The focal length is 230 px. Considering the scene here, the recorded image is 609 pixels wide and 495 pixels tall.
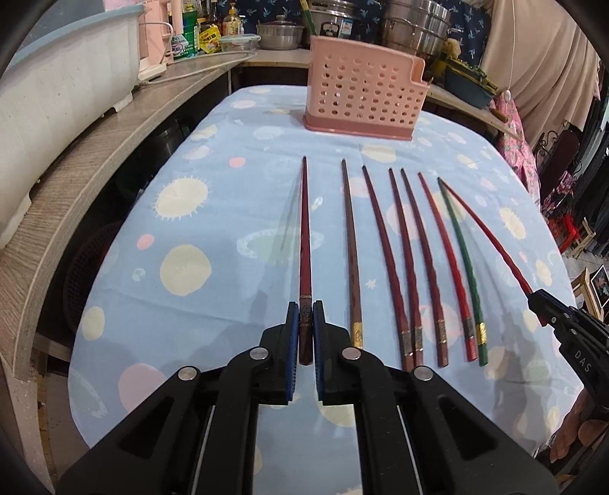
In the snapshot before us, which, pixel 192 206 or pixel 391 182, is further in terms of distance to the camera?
pixel 391 182

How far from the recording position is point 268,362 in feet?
0.23

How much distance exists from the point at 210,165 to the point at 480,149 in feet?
1.81

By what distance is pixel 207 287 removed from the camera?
0.17m

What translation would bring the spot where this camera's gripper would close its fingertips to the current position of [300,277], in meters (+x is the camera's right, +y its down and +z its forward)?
(-0.003, -0.012, 0.041)

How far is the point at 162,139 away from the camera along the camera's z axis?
42.2 cm

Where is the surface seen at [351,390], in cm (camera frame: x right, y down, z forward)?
(1.4, 4.4, 6.2)

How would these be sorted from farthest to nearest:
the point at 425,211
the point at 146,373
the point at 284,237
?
the point at 425,211, the point at 284,237, the point at 146,373

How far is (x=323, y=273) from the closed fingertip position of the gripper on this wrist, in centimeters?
6.0

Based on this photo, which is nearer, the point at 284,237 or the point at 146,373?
the point at 146,373

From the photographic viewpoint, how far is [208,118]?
0.33 m

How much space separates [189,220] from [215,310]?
96 millimetres

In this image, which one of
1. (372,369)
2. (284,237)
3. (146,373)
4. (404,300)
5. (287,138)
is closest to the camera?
(372,369)

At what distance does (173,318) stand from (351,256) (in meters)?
0.15

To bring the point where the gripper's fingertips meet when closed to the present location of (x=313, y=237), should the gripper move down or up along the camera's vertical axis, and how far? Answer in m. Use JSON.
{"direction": "up", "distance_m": 0.043}

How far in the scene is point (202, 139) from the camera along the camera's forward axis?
0.947 ft

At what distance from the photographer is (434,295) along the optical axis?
0.18 metres

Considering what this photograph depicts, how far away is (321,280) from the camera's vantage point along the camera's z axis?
0.601 ft

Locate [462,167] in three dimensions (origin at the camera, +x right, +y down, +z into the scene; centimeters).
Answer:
(26.7, -13.5, 31.6)

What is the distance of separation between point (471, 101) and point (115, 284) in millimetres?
1093

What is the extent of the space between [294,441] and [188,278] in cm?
14.6

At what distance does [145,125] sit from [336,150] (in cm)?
24.9

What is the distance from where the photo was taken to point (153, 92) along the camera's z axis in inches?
10.86

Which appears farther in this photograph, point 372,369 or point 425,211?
point 425,211

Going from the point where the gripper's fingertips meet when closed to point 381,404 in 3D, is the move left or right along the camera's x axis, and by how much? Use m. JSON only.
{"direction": "right", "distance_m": 0.020}

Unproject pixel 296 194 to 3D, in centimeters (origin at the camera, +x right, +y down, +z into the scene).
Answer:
(-0.9, -5.4, 23.6)

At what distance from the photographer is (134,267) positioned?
171mm
